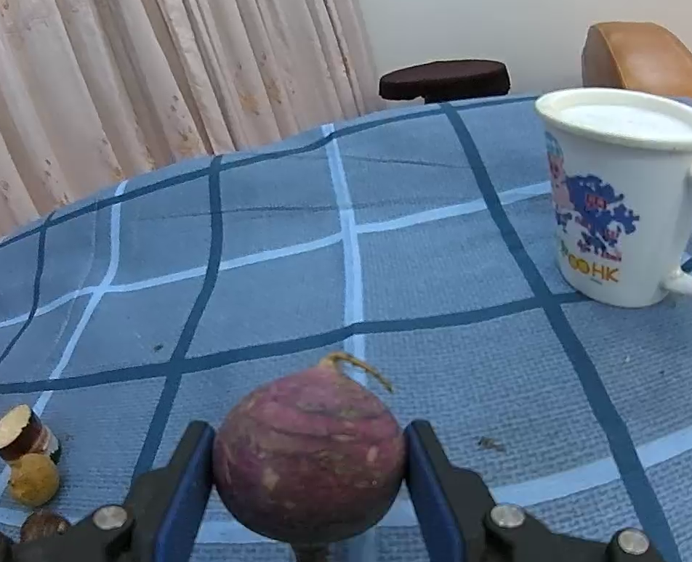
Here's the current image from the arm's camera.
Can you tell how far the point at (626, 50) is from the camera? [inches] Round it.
36 in

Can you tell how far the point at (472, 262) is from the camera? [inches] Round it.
10 in

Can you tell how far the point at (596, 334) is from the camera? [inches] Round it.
7 in

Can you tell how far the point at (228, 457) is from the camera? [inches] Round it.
4 in

